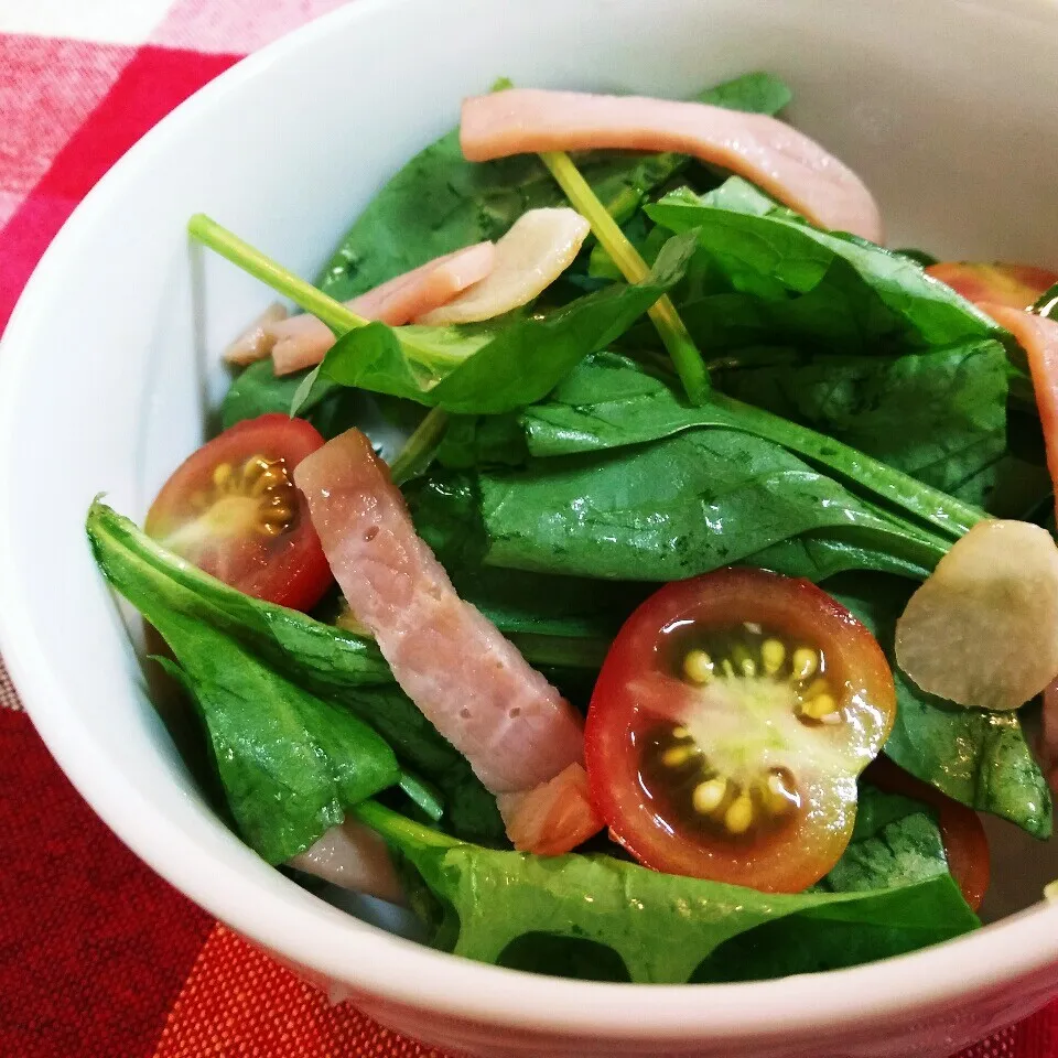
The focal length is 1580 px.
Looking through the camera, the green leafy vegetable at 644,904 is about 130 mm away.
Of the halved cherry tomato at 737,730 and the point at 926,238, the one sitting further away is the point at 926,238.
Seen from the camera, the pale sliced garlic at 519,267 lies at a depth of 165 mm.
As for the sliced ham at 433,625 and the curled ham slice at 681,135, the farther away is the curled ham slice.
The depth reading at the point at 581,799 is 141 mm.
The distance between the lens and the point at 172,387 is 170 mm.
